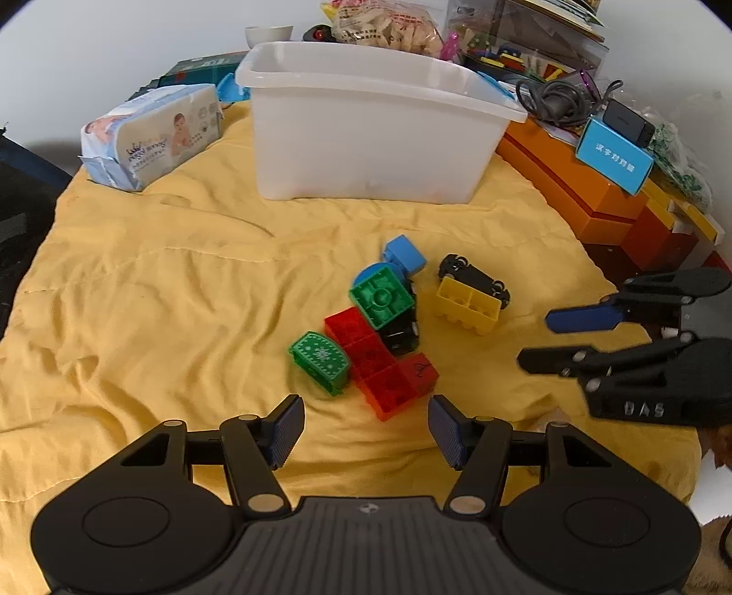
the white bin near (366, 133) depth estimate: 27.7 cm.
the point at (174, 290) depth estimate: 23.0 cm.
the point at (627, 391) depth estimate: 12.0 cm.
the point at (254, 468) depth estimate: 7.2 cm.
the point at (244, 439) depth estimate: 8.6 cm.
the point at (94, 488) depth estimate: 5.1 cm.
